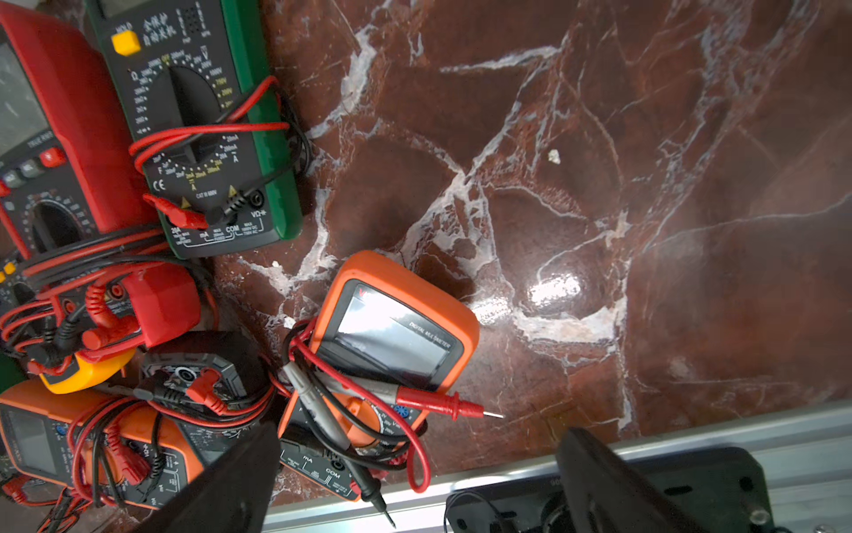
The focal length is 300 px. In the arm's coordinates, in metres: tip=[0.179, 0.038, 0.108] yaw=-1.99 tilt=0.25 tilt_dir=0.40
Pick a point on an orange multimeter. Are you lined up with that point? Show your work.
Orange multimeter: pixel (395, 332)
Where the gripper would land: (439, 338)
Error right in the picture ~ -0.024 m
Error up in the picture ~ -0.001 m
Picture right, in the arm's axes = (cos(yaw), sin(yaw)) = (cos(-1.99), sin(-1.99)) = (-0.407, -0.913)
Picture up, in the arm's axes = (-sin(yaw), cos(yaw)) = (0.913, -0.407)
Move = error right * picture right + error up * picture up = -0.024 * (-0.407, -0.913) + (-0.001) * (0.913, -0.407) = (0.009, 0.022) m
Target = tip + move = (0.179, 0.038) + (0.009, 0.022) = (0.188, 0.060) m
Distance to move = sqrt(0.009**2 + 0.022**2) = 0.024 m
Lined up (within 0.02 m)? 0.024 >= 0.02, so no
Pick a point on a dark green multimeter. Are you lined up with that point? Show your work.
Dark green multimeter: pixel (184, 50)
Where the gripper would land: (439, 338)
Error right in the picture ~ -0.132 m
Error up in the picture ~ 0.127 m
Picture right, in the arm's axes = (cos(yaw), sin(yaw)) = (cos(-1.99), sin(-1.99)) = (-0.407, -0.913)
Picture up, in the arm's axes = (-sin(yaw), cos(yaw)) = (0.913, -0.407)
Move = error right * picture right + error up * picture up = -0.132 * (-0.407, -0.913) + 0.127 * (0.913, -0.407) = (0.170, 0.069) m
Target = tip + move = (0.179, 0.038) + (0.170, 0.069) = (0.349, 0.107) m
Distance to move = sqrt(0.170**2 + 0.069**2) = 0.183 m
Lined up (within 0.02 m)? 0.183 >= 0.02, so no
